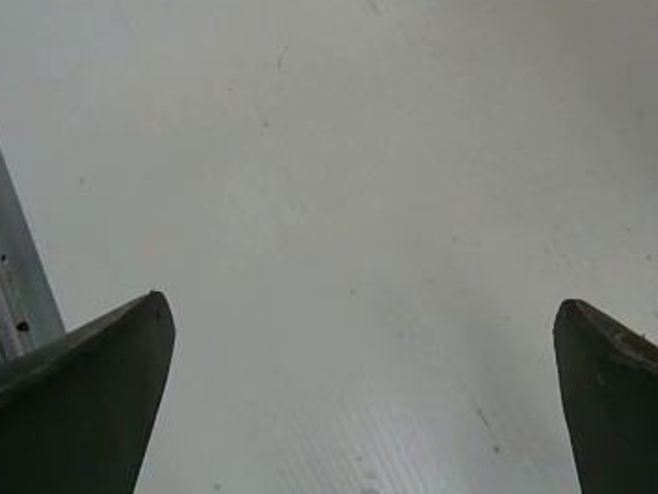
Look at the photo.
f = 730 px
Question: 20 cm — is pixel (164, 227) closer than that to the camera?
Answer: no

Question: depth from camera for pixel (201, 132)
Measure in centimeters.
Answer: 36.8

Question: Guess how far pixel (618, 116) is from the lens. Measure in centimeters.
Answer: 30.2

